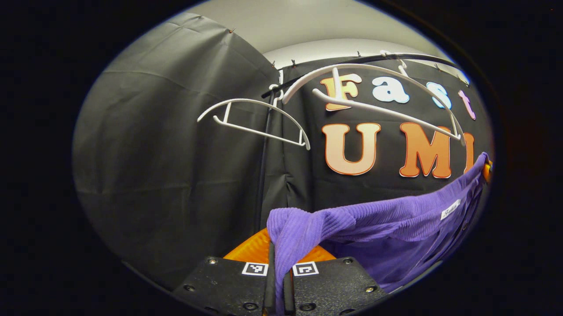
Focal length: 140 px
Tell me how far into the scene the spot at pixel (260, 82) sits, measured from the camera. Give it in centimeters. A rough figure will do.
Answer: Depth: 77 cm.
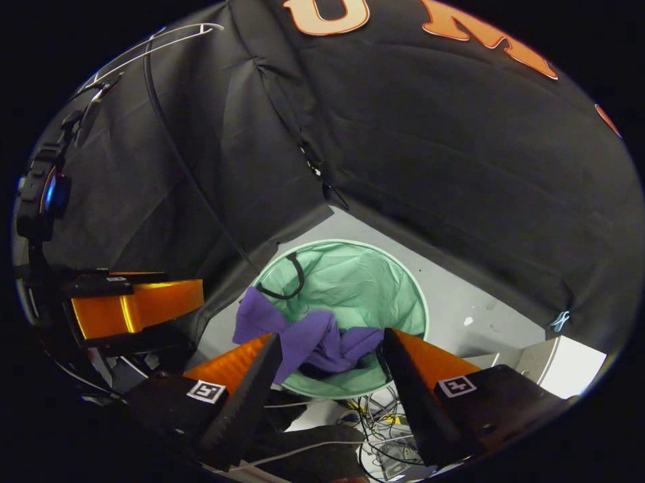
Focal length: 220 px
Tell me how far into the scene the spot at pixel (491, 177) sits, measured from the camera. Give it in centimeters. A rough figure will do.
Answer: Depth: 48 cm.
